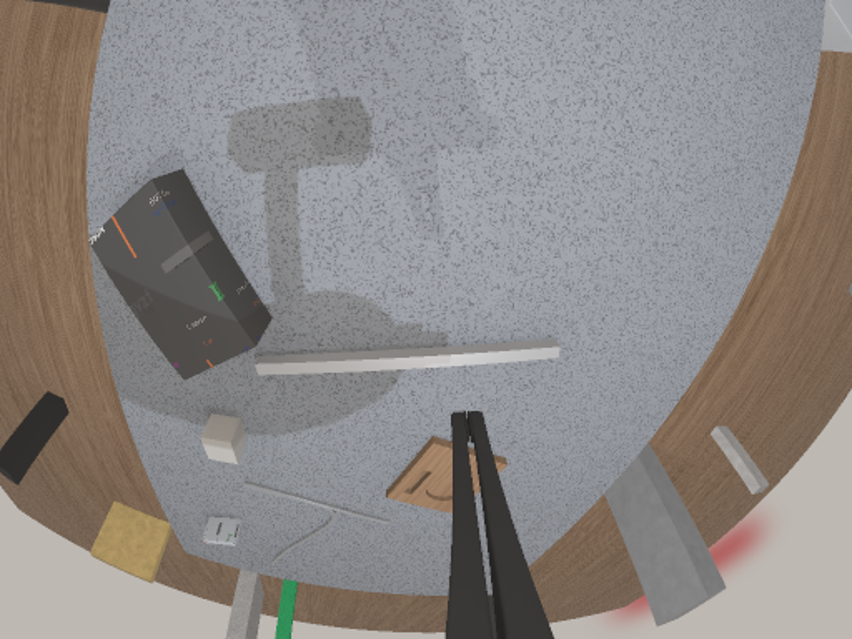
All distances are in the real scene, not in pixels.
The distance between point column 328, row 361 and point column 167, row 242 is 138 millimeters.
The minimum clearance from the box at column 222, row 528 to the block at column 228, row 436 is 165 millimeters.
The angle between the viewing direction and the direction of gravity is 30 degrees.
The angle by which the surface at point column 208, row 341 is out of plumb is 90 degrees.
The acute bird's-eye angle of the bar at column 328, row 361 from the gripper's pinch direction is 2 degrees.
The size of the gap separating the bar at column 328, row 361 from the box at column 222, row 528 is 269 millimeters.
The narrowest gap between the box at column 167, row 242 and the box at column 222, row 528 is 267 millimeters.
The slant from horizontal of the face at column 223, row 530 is 90 degrees.
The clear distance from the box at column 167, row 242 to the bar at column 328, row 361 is 23 millimeters.
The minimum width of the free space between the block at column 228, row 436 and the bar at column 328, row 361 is 69 millimeters.
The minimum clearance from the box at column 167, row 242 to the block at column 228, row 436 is 71 millimeters.
